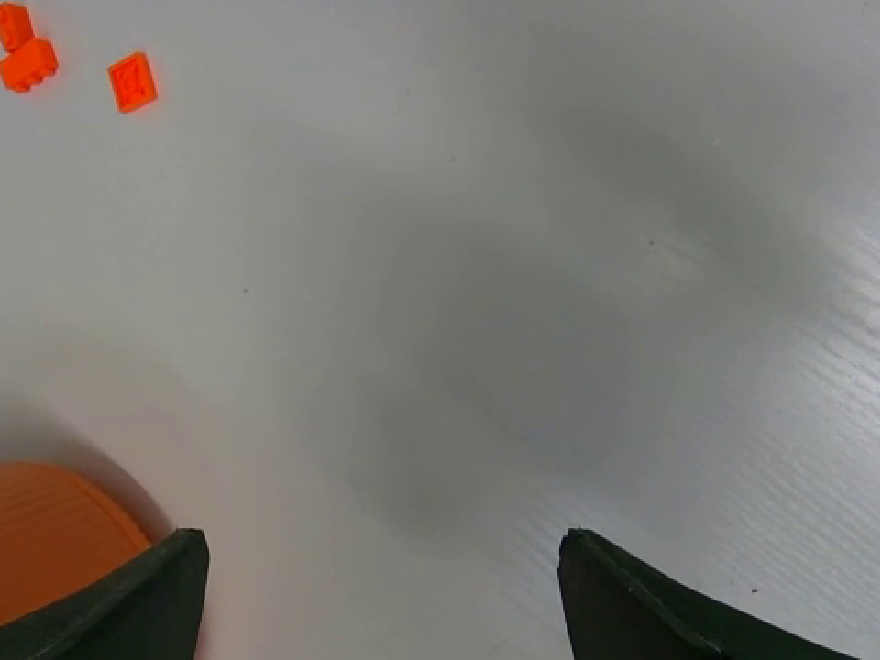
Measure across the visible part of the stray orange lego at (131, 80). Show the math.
Real size ≈ 1.7 cm
Edge pixels: (124, 60), (140, 106)
Size in the image = √((140 - 124)² + (106 - 60)²) = 49 px
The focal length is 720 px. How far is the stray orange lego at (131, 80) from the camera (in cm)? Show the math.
Depth = focal length × real size / size in the image = 720 × 1.7 / 49 = 25.0 cm
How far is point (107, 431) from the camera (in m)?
0.315
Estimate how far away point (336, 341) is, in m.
0.256
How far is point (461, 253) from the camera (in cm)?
22.9
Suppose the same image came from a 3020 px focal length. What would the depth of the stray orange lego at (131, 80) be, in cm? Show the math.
Depth = focal length × real size / size in the image = 3020 × 1.7 / 49 = 104.8 cm
